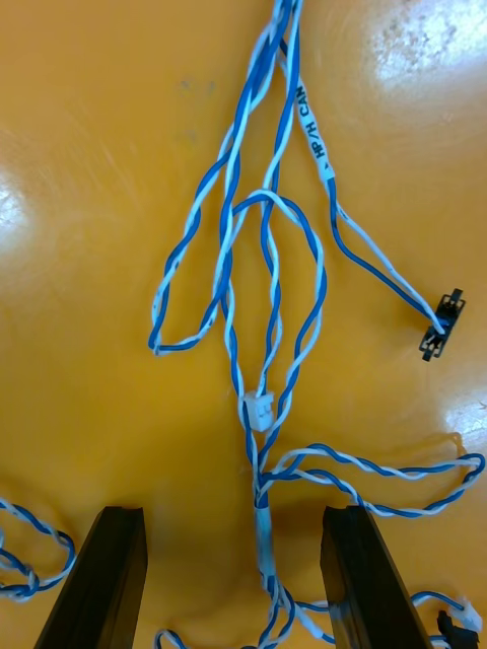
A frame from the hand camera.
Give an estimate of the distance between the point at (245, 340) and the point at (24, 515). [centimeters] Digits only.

6.7

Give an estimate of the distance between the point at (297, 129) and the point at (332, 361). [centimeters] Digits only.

4.9

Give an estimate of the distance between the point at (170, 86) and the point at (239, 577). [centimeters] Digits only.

12.1

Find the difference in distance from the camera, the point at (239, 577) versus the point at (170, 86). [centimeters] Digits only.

3.8

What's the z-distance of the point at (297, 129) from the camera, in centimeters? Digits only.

7.6

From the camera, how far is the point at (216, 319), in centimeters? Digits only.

8.6

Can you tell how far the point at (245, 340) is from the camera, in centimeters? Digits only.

8.9

